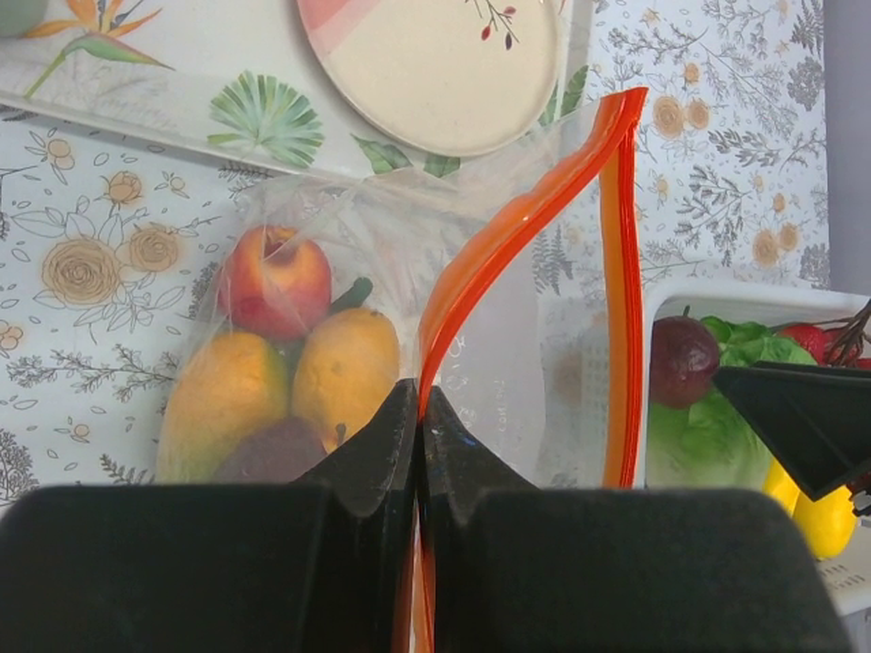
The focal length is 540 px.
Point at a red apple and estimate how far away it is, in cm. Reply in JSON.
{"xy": [274, 279], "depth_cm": 28.3}
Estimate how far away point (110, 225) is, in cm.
31.5
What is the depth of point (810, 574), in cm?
3.0
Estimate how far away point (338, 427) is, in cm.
28.1
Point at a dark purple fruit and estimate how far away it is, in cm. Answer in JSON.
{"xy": [685, 353], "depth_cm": 34.7}
